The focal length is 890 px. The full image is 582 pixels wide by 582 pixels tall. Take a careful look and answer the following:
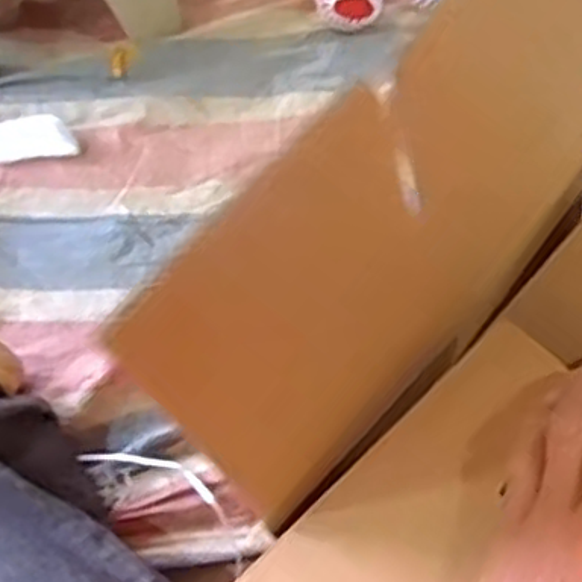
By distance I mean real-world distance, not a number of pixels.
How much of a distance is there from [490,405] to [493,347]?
2.9 centimetres

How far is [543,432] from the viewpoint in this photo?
368 millimetres

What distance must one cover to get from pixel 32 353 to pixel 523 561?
2.140ft

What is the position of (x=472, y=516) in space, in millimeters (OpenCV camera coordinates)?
(74, 91, 361)

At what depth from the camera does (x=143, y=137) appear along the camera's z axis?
1032 mm

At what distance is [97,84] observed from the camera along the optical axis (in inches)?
42.54

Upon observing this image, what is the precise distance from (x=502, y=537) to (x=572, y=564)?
0.106ft

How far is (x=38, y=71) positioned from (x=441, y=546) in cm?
90.1

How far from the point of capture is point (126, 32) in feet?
3.564

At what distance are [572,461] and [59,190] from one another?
765 mm

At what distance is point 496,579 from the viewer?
0.336 meters

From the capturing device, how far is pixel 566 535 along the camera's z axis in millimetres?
332

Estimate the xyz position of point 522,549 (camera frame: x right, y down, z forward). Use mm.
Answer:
(88, 98, 339)

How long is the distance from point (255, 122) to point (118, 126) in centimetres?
15.6

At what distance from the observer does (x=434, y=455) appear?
1.278ft

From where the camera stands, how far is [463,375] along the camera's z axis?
1.340 feet

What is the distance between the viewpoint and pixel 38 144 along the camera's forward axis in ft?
3.369

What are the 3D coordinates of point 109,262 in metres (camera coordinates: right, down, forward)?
(-0.190, -0.031, 0.957)
